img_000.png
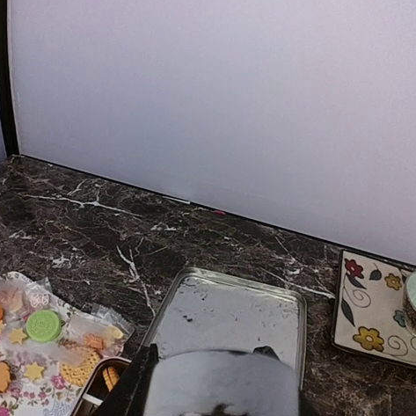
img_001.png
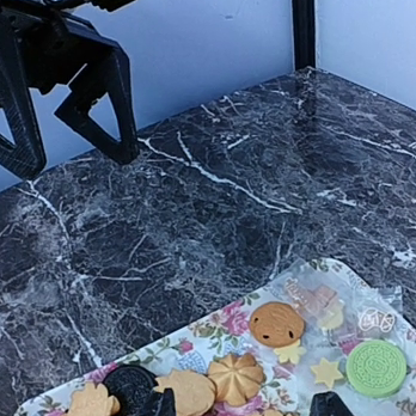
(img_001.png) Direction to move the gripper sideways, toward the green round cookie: right.
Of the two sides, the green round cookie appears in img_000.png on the left.
